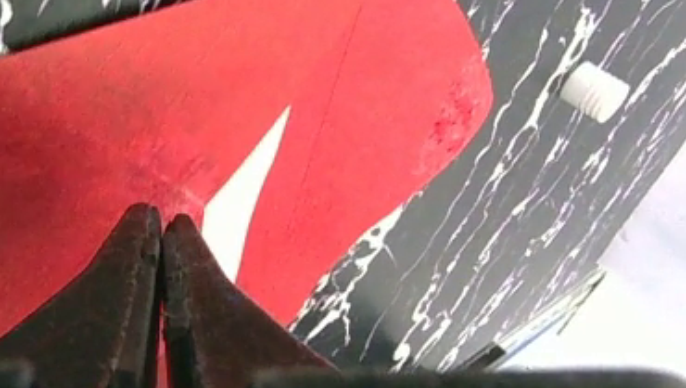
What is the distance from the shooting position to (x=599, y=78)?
0.382 m

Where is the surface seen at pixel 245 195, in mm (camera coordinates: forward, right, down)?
(218, -27, 1)

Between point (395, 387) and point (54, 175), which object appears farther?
point (54, 175)

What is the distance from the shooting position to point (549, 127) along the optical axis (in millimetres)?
411

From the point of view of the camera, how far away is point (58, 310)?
9.1cm

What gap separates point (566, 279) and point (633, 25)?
0.385 meters

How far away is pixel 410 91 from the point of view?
0.256 metres

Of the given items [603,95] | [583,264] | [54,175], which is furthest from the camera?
[583,264]

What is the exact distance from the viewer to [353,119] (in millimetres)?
240

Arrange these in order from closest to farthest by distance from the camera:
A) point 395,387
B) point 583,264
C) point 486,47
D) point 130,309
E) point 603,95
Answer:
point 395,387
point 130,309
point 486,47
point 603,95
point 583,264

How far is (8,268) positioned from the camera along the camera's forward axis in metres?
0.162

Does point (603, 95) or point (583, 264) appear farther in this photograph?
point (583, 264)

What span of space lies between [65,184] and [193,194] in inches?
1.70

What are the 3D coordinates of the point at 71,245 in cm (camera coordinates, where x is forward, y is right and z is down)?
(17.4, -6.1, 1.2)

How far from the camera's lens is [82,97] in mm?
147

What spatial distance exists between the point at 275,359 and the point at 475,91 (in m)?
0.225

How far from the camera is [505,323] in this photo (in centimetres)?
67.6

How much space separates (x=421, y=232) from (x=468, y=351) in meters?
0.296

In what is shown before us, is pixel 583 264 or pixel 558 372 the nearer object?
pixel 558 372

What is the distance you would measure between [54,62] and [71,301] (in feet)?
0.195

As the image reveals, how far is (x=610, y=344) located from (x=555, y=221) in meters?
0.369

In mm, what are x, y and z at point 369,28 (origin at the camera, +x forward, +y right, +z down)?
(212, 6, -43)

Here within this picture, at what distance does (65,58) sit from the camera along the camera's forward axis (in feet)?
0.452
